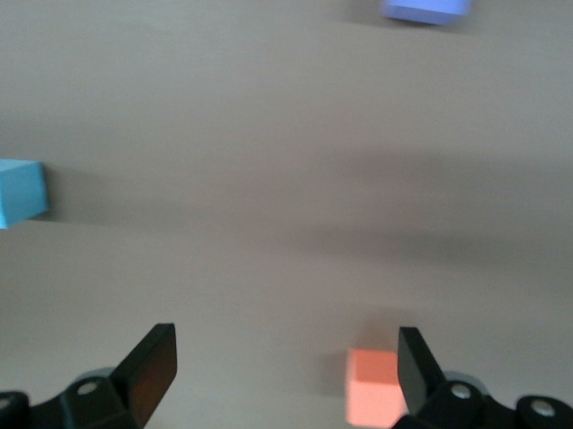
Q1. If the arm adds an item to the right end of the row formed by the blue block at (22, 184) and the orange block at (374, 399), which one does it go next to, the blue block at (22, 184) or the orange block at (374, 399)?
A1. the orange block

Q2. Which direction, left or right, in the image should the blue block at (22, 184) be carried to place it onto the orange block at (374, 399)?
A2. right

